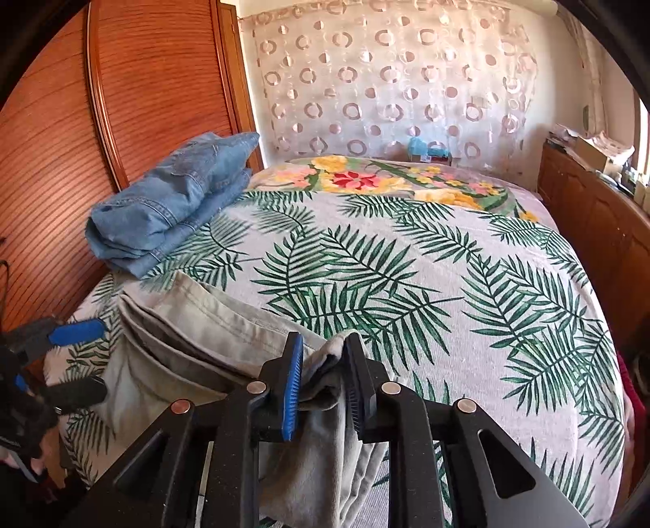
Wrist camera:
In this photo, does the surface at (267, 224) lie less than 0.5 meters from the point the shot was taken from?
yes
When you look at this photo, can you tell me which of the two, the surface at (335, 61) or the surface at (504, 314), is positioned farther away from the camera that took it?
the surface at (335, 61)
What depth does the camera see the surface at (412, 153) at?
1.74 meters
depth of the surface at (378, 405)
0.08 meters
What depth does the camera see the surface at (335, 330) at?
0.21 meters
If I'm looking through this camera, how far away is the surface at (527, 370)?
0.15 meters
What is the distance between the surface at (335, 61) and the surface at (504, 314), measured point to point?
2.22 meters
